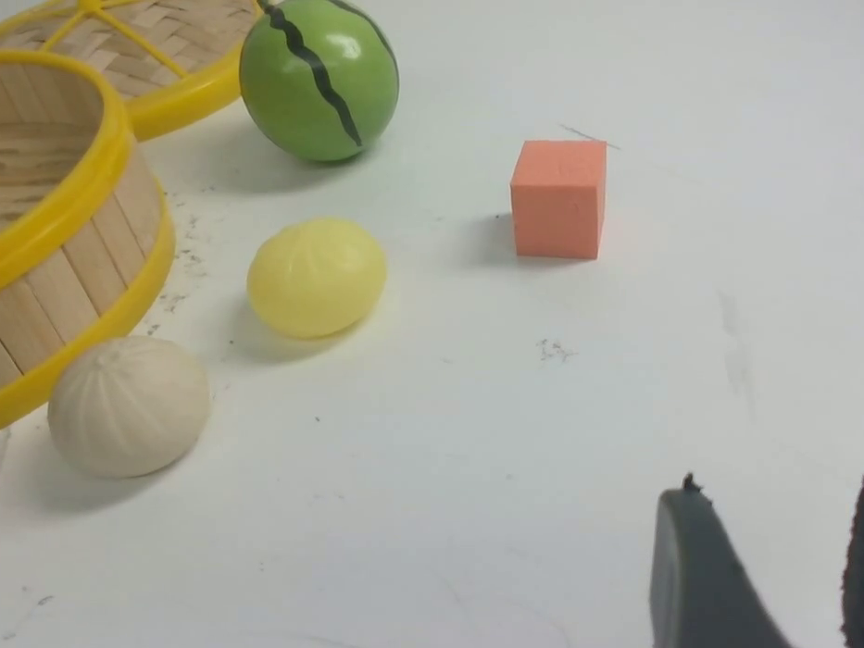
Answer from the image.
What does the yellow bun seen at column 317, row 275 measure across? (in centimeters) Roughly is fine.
5 cm, roughly.
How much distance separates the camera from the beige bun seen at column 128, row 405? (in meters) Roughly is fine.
Its depth is about 0.27 m.
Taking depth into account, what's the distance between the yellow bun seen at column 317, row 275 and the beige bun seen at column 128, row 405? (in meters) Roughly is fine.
They're about 0.08 m apart.
